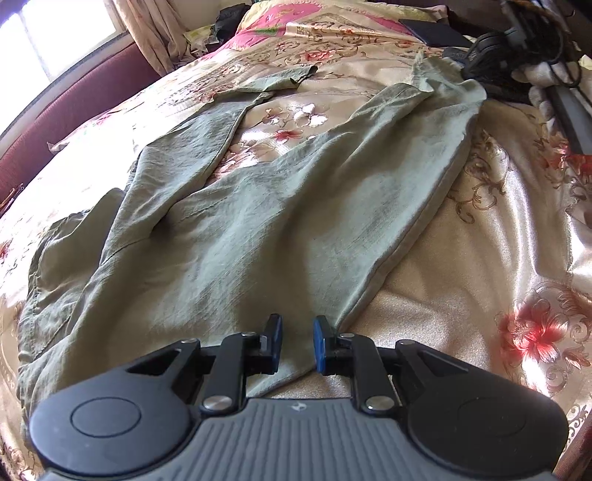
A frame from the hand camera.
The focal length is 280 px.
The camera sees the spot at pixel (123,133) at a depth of 529mm.
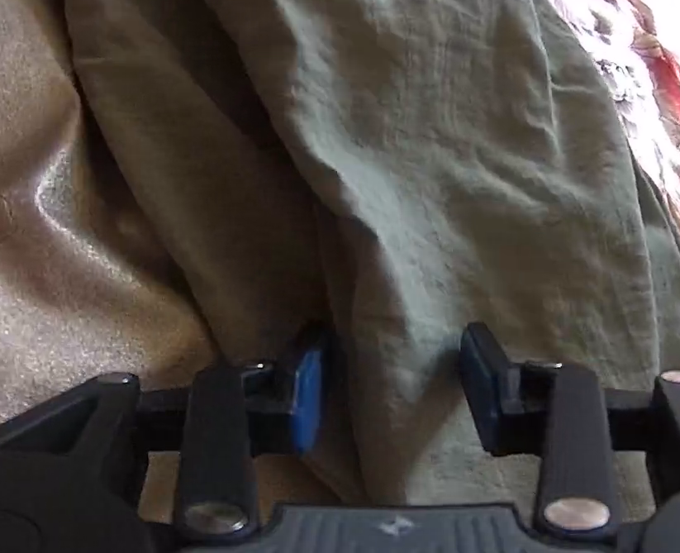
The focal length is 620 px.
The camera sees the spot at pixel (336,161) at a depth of 138mm.
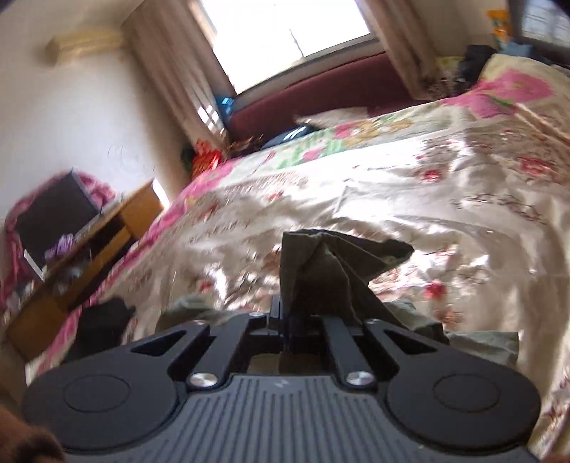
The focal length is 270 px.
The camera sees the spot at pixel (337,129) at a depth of 1055mm.
